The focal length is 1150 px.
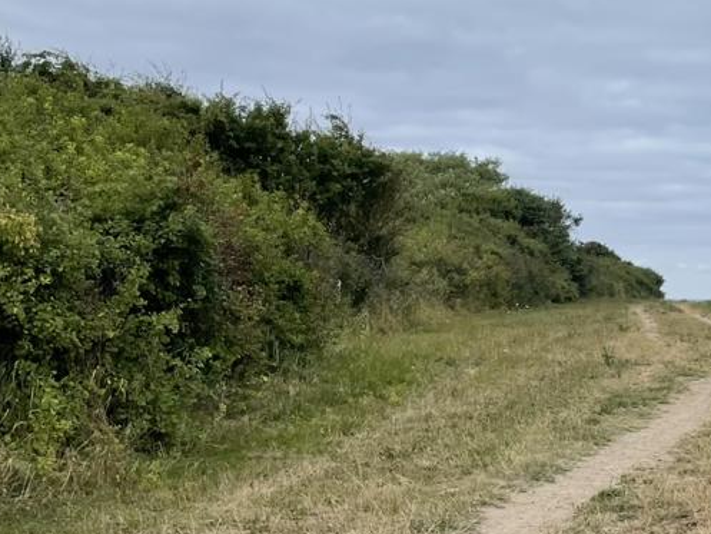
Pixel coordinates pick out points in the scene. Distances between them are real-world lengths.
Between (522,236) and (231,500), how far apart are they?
5004 cm

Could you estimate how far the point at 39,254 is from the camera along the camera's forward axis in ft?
32.6

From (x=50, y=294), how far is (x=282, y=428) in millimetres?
2711

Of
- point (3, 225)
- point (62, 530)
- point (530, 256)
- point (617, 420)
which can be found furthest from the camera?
point (530, 256)

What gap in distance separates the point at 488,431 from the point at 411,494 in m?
2.67

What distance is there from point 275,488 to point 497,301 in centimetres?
3522

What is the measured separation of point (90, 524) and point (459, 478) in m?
2.62

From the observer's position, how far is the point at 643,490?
8049mm

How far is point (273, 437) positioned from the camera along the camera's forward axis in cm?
1135

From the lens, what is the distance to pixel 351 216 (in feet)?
89.2

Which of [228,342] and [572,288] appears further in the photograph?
[572,288]

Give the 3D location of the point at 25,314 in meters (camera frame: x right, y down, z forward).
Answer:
(-2.44, 0.36, 9.66)

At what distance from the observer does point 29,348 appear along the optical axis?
32.3 ft

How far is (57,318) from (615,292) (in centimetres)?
6162

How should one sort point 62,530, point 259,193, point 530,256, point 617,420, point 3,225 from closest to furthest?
point 62,530 → point 3,225 → point 617,420 → point 259,193 → point 530,256

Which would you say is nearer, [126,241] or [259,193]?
[126,241]

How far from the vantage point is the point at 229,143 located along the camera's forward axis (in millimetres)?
23566

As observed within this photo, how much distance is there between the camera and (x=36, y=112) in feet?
54.3

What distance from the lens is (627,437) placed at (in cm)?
1069

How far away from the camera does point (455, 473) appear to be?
919 cm

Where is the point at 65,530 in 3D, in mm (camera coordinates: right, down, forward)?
(-1760, 1658, 7907)

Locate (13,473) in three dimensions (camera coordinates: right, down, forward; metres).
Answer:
(-2.34, 1.46, 8.99)
